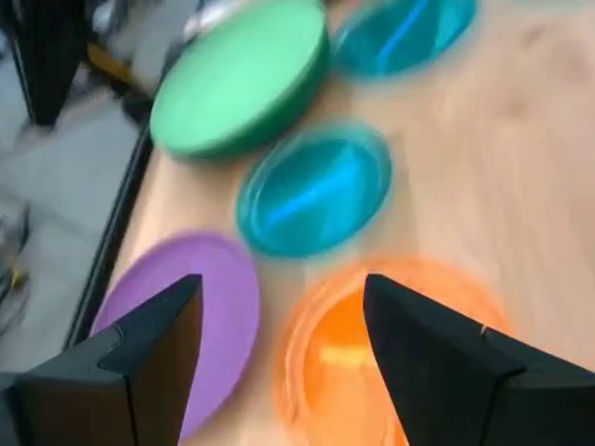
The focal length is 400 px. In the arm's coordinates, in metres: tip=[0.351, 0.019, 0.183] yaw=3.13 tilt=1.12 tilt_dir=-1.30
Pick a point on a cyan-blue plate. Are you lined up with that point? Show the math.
Cyan-blue plate: pixel (316, 187)
Spot straight below the gripper: (431, 437)
Error right in the image ~ -0.045 m
Error up in the image ~ 0.223 m
Image right, in the arm's axes = (cos(yaw), sin(yaw)) = (cos(3.13), sin(3.13)) = (-1.000, 0.012)
Image up, in the arm's axes = (-sin(yaw), cos(yaw)) = (-0.012, -1.000)
Move = error right * image right + error up * image up = -0.045 * (-1.000, 0.012) + 0.223 * (-0.012, -1.000) = (0.042, -0.224) m
Target = tip + move = (0.351, 0.019) + (0.042, -0.224) = (0.393, -0.205) m
Length of the move = sqrt(0.042**2 + (-0.224)**2) = 0.228 m
Lined up (within 0.02 m)? 0.228 >= 0.02, so no
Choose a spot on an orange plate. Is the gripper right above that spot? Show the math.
Orange plate: pixel (332, 402)
Spot straight below the gripper: (431, 437)
Error right in the image ~ -0.058 m
Error up in the image ~ 0.028 m
Image right, in the arm's axes = (cos(yaw), sin(yaw)) = (cos(3.13), sin(3.13)) = (-1.000, 0.012)
Image up, in the arm's axes = (-sin(yaw), cos(yaw)) = (-0.012, -1.000)
Move = error right * image right + error up * image up = -0.058 * (-1.000, 0.012) + 0.028 * (-0.012, -1.000) = (0.058, -0.029) m
Target = tip + move = (0.351, 0.019) + (0.058, -0.029) = (0.409, -0.010) m
Length of the move = sqrt(0.058**2 + (-0.029)**2) = 0.065 m
Lined up (within 0.02 m)? 0.065 >= 0.02, so no
